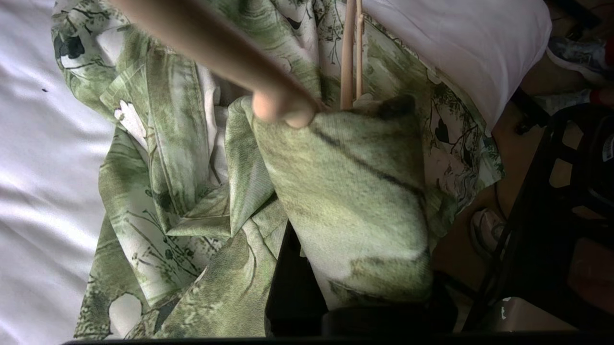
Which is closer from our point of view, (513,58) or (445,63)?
(445,63)

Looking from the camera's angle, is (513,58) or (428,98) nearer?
(428,98)

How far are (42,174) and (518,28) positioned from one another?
19.55 inches

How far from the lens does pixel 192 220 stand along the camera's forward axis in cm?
17.0

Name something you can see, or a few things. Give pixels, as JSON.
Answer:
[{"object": "shirt", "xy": [355, 201]}]

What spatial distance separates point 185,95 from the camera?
16.0 cm

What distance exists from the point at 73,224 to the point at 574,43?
5.196ft

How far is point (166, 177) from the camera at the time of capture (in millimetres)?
165

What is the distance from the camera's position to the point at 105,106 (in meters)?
0.224

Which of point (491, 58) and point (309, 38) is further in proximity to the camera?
point (491, 58)

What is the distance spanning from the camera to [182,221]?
0.173 meters

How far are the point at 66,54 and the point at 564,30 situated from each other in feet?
5.312

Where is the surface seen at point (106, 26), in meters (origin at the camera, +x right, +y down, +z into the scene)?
(-0.146, -0.111, 0.224)

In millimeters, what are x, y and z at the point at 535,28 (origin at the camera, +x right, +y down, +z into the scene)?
(289, -188, 383)

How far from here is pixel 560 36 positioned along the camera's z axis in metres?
1.174

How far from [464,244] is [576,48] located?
896 millimetres

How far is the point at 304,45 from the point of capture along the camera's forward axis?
0.282 metres

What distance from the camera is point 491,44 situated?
0.345m
